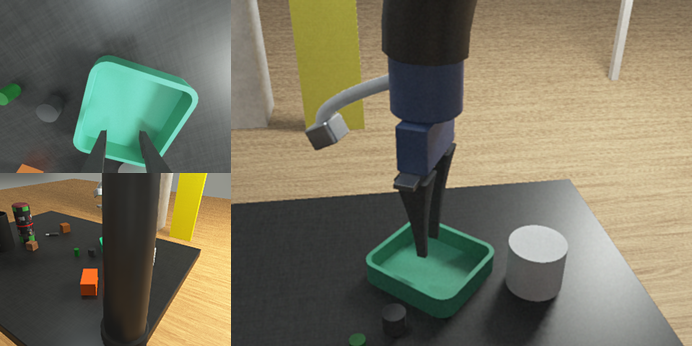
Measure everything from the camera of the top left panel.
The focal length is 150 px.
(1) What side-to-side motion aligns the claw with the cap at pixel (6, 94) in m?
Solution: Probably 0.120 m left.
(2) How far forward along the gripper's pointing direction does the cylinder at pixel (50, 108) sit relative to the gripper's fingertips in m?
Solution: 0.023 m.
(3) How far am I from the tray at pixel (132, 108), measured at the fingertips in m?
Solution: About 0.041 m.
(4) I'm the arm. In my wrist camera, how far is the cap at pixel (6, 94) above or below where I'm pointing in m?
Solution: Roughly 0.031 m up.
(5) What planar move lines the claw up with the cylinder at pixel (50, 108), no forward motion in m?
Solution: Translate 0.077 m left and 0.015 m up.
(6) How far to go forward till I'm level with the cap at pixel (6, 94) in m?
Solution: Roughly 0.024 m.
